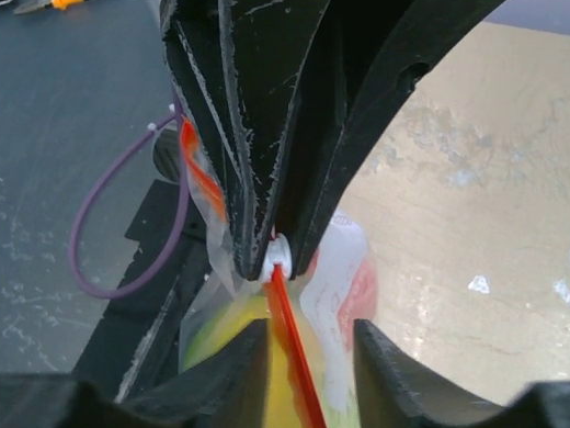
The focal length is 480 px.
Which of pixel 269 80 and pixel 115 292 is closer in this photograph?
pixel 269 80

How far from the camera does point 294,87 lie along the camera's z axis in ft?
0.34

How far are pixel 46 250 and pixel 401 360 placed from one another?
1.402 ft

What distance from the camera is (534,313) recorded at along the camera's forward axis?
381 mm

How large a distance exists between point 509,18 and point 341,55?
1.848ft

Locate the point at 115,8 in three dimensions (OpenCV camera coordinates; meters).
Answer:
(-0.215, -0.261, 0.614)

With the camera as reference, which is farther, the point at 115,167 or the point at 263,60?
the point at 115,167

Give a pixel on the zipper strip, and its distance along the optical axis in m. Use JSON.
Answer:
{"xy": [293, 347], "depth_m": 0.146}

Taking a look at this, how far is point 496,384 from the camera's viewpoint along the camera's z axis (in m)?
0.36

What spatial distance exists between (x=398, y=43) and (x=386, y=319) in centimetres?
32.6

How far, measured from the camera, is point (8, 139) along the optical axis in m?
0.52

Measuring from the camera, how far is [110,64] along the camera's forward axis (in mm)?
565

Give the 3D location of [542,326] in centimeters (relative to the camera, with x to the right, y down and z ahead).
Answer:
(21.0, 9.2, 37.5)

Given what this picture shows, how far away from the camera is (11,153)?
51.2 centimetres

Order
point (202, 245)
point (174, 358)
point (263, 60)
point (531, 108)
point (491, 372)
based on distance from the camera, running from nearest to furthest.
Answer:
point (263, 60), point (491, 372), point (174, 358), point (202, 245), point (531, 108)

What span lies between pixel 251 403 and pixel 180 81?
3.78 inches

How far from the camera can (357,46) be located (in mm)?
101

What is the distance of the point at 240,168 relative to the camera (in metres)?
0.13
